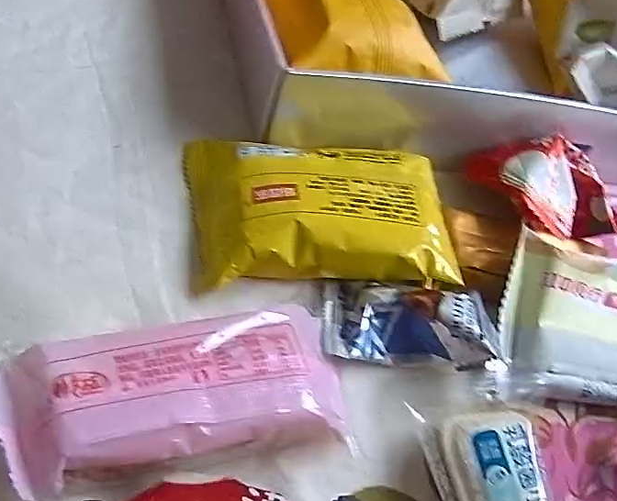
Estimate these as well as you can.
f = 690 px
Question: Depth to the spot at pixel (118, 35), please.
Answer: 27.5 centimeters

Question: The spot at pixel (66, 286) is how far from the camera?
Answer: 20.2 centimeters

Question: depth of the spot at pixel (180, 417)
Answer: 16.2 centimeters

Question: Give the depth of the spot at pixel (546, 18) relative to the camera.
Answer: 33.5 centimeters

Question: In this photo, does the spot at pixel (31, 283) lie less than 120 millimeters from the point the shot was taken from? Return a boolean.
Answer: False

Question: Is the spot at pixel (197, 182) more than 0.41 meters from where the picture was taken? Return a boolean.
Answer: False

